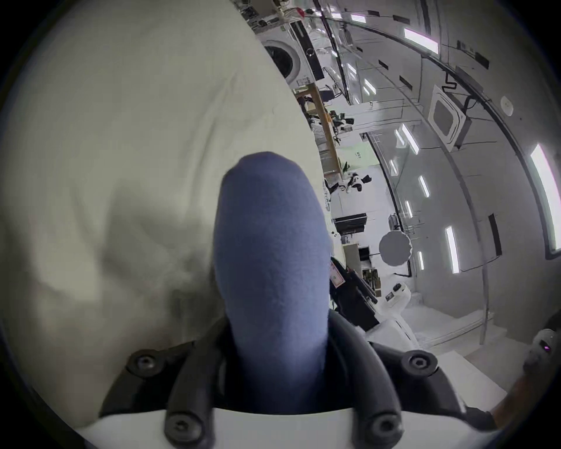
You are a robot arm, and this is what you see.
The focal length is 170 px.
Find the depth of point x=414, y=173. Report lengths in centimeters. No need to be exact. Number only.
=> 619
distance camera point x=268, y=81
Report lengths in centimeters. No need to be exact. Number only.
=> 42
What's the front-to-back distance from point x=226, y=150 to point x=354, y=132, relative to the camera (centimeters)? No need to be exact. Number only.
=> 579
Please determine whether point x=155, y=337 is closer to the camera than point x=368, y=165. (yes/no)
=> Yes
